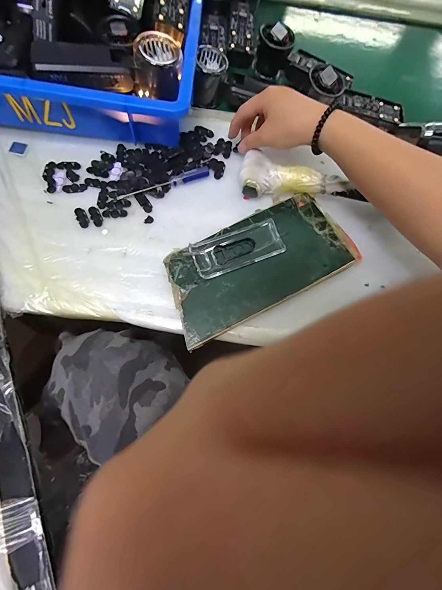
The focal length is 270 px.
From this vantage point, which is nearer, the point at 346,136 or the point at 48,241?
the point at 346,136

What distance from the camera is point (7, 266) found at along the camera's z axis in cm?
31.6

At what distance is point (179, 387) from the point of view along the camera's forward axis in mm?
348

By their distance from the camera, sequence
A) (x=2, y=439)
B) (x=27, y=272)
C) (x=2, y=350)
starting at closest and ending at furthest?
1. (x=2, y=439)
2. (x=2, y=350)
3. (x=27, y=272)

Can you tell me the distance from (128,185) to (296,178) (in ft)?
0.711

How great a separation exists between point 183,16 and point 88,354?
17.60 inches

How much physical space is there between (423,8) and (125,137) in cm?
67.4

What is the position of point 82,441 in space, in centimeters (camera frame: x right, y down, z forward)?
(-15.3, 16.3, 30.3)

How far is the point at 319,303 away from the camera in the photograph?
33.0 cm

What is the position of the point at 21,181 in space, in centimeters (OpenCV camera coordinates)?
(-25.7, -14.6, 35.1)

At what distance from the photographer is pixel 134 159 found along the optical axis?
14.81 inches

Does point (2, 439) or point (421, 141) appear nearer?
point (2, 439)

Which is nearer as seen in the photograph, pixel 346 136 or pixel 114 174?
pixel 346 136

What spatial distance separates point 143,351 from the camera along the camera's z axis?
1.124ft

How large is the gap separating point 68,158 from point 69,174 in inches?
1.11

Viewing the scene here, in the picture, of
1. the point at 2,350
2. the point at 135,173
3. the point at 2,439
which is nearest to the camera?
the point at 2,439

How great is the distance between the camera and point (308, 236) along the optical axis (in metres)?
0.333

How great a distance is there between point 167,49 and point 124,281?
0.287 m

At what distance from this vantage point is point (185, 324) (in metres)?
0.292

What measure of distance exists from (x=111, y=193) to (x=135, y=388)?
24.6 cm

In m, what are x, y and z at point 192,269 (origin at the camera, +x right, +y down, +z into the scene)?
(-0.033, -0.029, 0.310)

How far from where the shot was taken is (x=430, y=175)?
10.31 inches

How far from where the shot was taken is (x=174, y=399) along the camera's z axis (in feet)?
1.085
